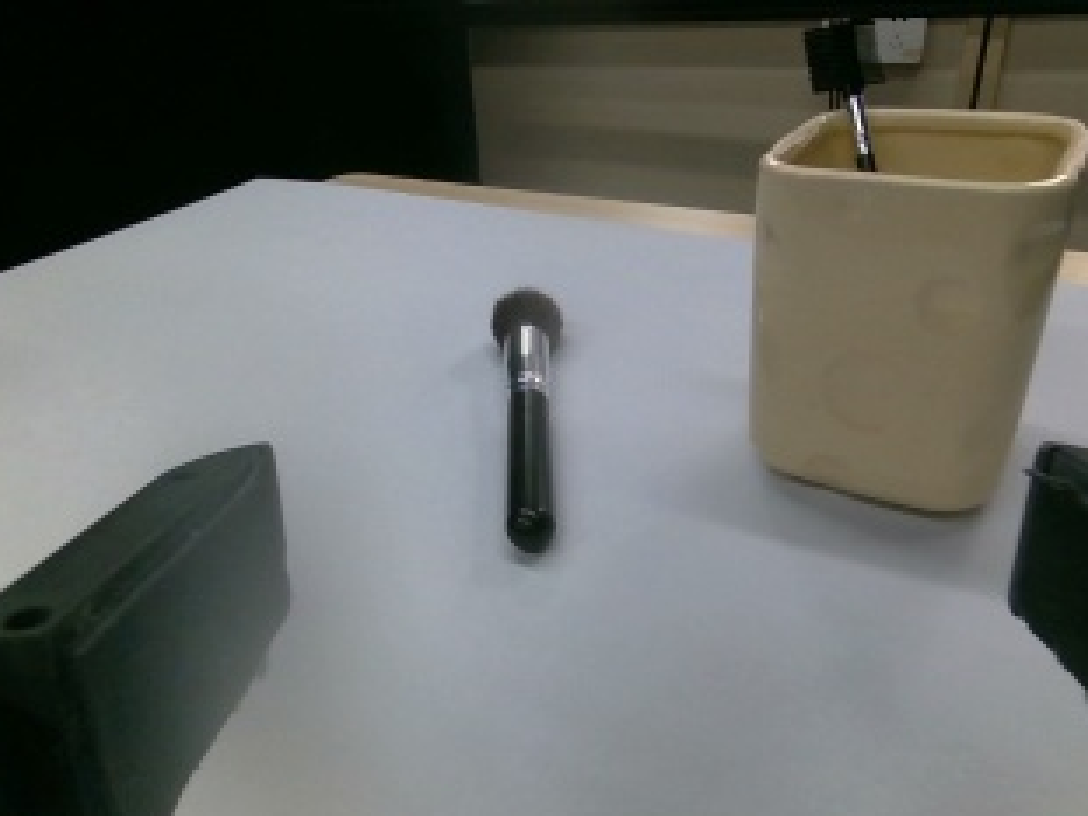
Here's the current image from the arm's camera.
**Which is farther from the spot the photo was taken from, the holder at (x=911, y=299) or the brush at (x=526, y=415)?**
The brush.

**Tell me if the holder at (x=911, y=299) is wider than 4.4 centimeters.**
Yes.

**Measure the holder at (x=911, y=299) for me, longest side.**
12.9 centimeters.

